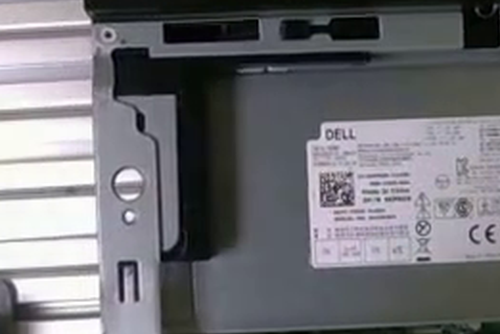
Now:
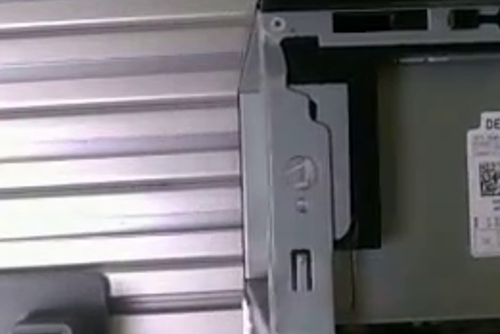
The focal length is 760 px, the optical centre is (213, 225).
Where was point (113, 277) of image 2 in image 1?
[20, 283]
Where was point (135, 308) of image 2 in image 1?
[41, 314]
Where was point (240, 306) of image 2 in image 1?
hidden
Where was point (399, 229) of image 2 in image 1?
[237, 240]
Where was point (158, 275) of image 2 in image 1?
[65, 281]
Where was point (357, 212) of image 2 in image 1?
[186, 224]
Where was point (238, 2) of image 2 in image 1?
hidden
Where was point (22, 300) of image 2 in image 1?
out of view
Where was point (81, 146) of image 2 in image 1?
out of view
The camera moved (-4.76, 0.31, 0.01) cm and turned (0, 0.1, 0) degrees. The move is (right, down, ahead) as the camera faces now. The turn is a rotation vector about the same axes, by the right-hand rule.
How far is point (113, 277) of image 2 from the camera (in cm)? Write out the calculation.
Same point in image 1: (20, 283)
Lens distortion: small
With the camera's turn undone = (20, 283) rotated by (0, -0.1, 0) degrees = (19, 283)
Disparity in x = 19 - 113 = -94 px
Pixels from centre = 19 - 213 = -194 px
Depth = (focal length · move right - pixels from centre · move ahead) / disparity = (760 · (-4.76) - (-194) · 0.01) / (-94) = (-3617.6 - (-1.94)) / (-94) = -3615.66 / (-94) = 38.5 cm
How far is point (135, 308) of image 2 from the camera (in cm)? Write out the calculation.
Same point in image 1: (41, 314)
Lens distortion: small
With the camera's turn undone = (41, 314) rotated by (0, -0.1, 0) degrees = (40, 314)
Disparity in x = 40 - 135 = -95 px
Pixels from centre = 40 - 213 = -173 px
Depth = (focal length · move right - pixels from centre · move ahead) / disparity = (760 · (-4.76) - (-173) · 0.01) / (-95) = (-3617.6 - (-1.73)) / (-95) = -3615.87 / (-95) = 38.1 cm
